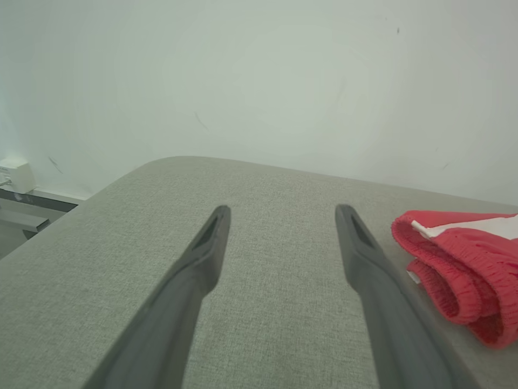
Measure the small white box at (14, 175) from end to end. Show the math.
Real span ≈ 11.2 cm
Edge pixels: (8, 158), (22, 193)
Span in the image = √((22 - 8)² + (193 - 158)²) = 38 px
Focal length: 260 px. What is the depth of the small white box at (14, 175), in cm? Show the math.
Depth = focal length × real span / span in the image = 260 × 11.2 / 38 = 76.6 cm
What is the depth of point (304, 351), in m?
0.189
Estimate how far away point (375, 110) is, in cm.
55.5
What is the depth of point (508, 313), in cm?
17.3
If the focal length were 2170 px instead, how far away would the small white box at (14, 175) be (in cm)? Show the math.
Depth = focal length × real span / span in the image = 2170 × 11.2 / 38 = 639.6 cm
